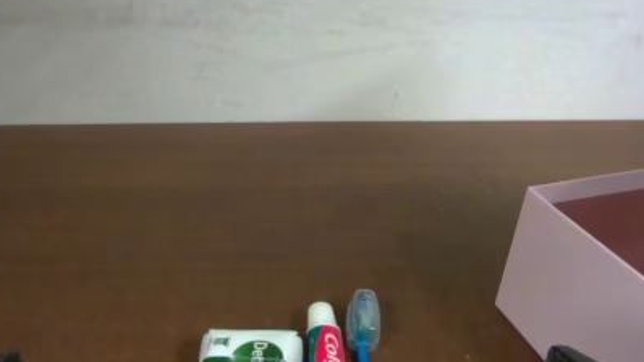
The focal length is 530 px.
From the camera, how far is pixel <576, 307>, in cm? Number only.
28.3
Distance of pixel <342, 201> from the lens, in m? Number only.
0.472
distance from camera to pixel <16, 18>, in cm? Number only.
53.0
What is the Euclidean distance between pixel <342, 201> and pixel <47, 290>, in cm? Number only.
24.8
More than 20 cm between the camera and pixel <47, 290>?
yep
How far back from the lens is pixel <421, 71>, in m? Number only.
0.605
